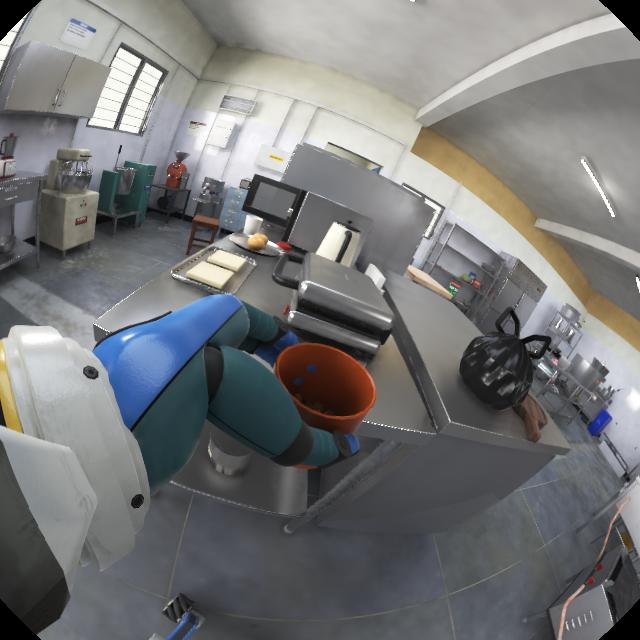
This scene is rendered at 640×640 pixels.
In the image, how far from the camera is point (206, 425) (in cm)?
90.3

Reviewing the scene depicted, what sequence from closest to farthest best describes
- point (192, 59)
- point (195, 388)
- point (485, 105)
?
1. point (195, 388)
2. point (485, 105)
3. point (192, 59)

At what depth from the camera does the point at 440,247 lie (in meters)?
4.23

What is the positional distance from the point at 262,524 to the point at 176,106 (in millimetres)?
5189

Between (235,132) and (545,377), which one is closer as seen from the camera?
(545,377)

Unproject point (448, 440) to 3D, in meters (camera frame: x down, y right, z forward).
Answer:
(0.292, 0.312, 0.519)

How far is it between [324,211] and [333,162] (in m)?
0.67

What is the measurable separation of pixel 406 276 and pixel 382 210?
2.789ft

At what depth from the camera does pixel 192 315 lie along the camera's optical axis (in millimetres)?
87

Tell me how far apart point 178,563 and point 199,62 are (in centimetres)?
566.9

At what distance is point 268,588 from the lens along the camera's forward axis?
0.56 metres

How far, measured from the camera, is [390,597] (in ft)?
1.98

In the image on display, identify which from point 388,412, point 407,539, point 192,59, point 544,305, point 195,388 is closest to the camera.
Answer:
point 195,388

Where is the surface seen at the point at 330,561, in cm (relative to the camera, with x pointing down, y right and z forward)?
(101.8, 4.4, 73.6)

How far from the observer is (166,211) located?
3258mm

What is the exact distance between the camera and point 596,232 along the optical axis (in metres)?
2.53

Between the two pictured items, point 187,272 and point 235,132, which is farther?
point 235,132

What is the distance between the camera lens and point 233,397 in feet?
0.25

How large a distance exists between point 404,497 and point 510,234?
5.50 m

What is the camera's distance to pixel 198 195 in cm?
371.5

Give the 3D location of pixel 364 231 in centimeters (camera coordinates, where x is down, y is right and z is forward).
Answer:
(-43.3, 21.8, 118.8)

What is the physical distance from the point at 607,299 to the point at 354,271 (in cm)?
992.4
